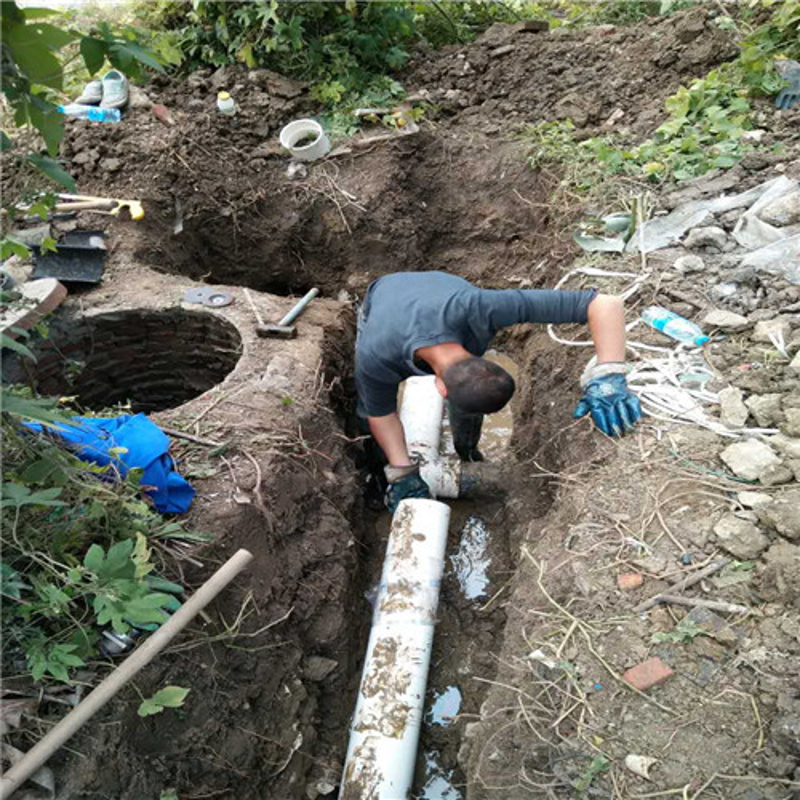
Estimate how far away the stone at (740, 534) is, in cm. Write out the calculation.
Edges: (716, 522), (763, 552)
Physical size ≈ 22.9 cm
Size in the image = √((763 - 716)² + (552 - 522)²) = 56 px
Focal length ≈ 680 px
Depth = focal length · physical size / size in the image = 680 · 22.9 / 56 = 278.1 cm
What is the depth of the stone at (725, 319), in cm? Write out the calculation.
Edges: (704, 316), (748, 326)
Physical size ≈ 24.4 cm
Size in the image = √((748 - 704)² + (326 - 316)²) = 45 px
Depth = focal length · physical size / size in the image = 680 · 24.4 / 45 = 368.7 cm
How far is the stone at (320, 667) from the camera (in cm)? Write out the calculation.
Edges: (303, 666), (337, 666)
Physical size ≈ 16.2 cm
Size in the image = 337 - 303 = 34 px
Depth = focal length · physical size / size in the image = 680 · 16.2 / 34 = 324.0 cm
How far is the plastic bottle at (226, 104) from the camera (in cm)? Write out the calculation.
Edges: (226, 91), (226, 115)
Physical size ≈ 20.8 cm
Size in the image = 115 - 91 = 24 px
Depth = focal length · physical size / size in the image = 680 · 20.8 / 24 = 589.3 cm
